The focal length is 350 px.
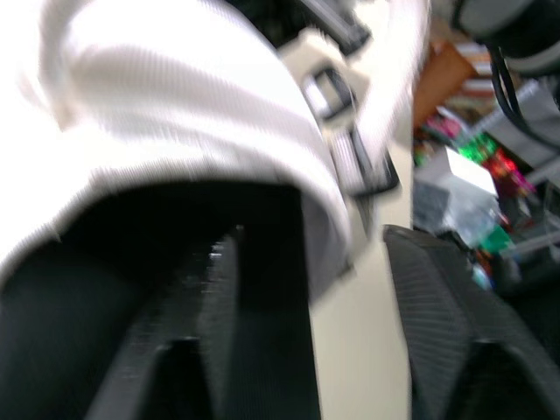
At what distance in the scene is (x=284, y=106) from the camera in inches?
3.06

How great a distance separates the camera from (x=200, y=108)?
6.5 cm

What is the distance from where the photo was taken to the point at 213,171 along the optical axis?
6.6 centimetres

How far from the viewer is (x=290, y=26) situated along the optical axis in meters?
0.148

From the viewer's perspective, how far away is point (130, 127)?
0.061 meters

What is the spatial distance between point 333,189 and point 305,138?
1.4cm

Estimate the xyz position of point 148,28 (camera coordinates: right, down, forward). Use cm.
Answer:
(-2.4, -3.4, 6.3)

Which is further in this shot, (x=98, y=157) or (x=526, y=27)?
(x=526, y=27)

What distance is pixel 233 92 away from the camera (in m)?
0.070

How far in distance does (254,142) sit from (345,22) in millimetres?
83

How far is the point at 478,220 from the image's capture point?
1.070 meters

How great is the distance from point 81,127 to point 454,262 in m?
0.075

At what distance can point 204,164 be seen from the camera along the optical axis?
0.065 metres

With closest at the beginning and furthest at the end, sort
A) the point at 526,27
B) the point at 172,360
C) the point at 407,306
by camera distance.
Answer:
the point at 172,360
the point at 407,306
the point at 526,27

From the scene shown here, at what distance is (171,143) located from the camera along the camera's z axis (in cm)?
6.3

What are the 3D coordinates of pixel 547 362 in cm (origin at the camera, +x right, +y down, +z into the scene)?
(4.0, 2.3, 5.1)

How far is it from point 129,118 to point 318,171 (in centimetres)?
4.0

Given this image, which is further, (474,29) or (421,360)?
(474,29)

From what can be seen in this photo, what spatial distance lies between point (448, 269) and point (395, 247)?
0.065 feet

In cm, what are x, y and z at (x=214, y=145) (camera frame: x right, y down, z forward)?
(-1.3, -1.2, 6.5)

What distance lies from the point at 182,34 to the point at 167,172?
2.8cm

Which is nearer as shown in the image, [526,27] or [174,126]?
[174,126]

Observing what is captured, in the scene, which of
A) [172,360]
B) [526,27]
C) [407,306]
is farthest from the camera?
[526,27]
